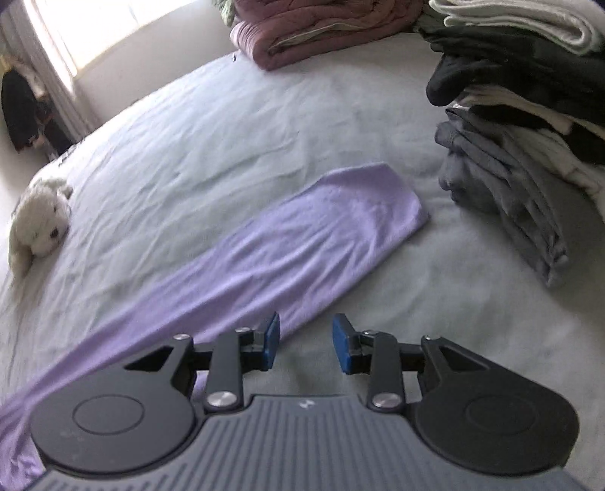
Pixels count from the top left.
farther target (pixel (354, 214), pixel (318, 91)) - pixel (318, 91)
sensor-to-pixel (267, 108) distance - 15.8 inches
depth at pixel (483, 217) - 7.2 inches
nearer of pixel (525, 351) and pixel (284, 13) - pixel (525, 351)
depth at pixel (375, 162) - 9.1 inches
